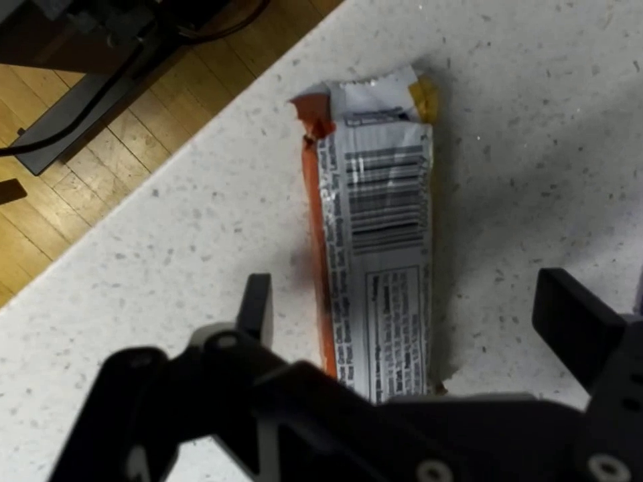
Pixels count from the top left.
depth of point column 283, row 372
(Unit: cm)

Roughly 9 cm

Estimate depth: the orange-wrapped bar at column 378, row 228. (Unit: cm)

Roughly 15 cm

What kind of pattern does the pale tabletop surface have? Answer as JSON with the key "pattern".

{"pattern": "speckled"}

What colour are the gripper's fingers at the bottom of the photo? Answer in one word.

Black

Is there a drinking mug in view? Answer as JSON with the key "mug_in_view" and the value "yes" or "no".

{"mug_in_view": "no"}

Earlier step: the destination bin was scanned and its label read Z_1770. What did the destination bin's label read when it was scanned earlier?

It read Z_1770

